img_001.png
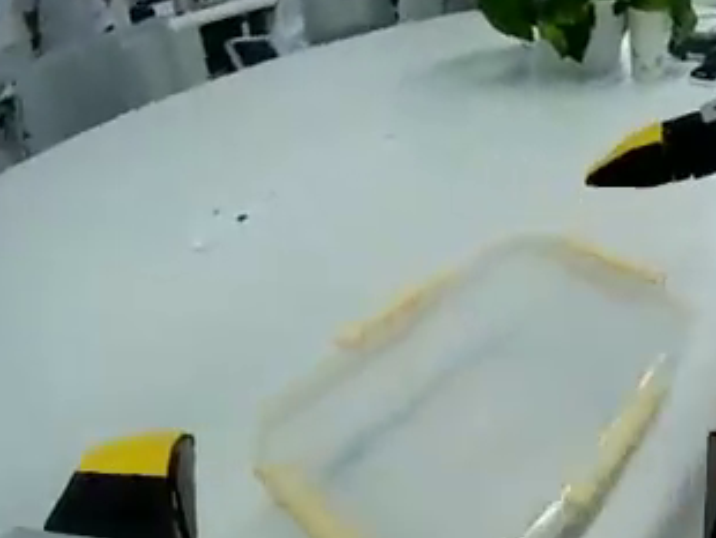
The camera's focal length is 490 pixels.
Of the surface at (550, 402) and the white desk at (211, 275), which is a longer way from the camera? the white desk at (211, 275)
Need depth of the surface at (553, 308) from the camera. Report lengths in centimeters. 29.3 centimeters
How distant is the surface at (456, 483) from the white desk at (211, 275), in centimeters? 25.4 centimeters
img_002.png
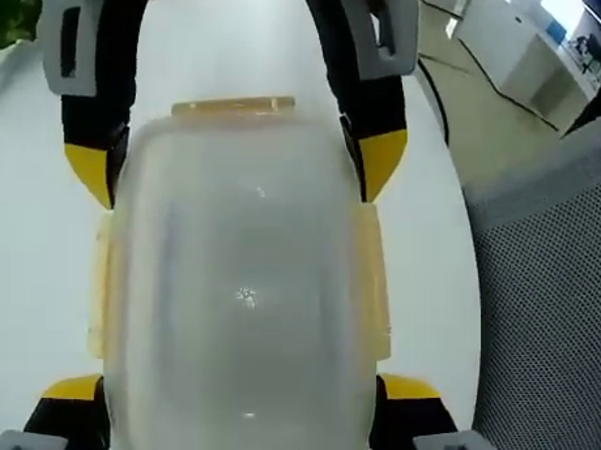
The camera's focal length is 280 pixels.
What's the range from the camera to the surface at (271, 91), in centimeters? 23.1 centimeters
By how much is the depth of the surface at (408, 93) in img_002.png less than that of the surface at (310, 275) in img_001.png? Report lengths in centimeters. 10.6 centimeters
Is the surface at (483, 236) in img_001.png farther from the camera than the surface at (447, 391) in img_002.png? yep
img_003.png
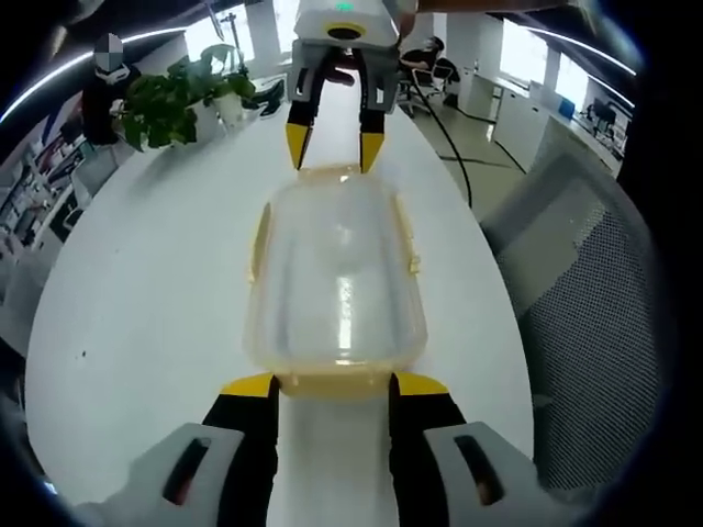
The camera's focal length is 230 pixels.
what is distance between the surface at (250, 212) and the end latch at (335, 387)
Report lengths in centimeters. 25.9 centimeters
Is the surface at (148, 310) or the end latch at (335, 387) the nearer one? the end latch at (335, 387)
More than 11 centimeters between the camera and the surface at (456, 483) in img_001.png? yep
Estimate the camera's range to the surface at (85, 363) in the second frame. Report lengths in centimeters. 13.2 centimeters
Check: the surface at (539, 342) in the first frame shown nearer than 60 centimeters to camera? yep
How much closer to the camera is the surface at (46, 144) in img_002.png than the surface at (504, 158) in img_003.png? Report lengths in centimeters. 174.0 centimeters
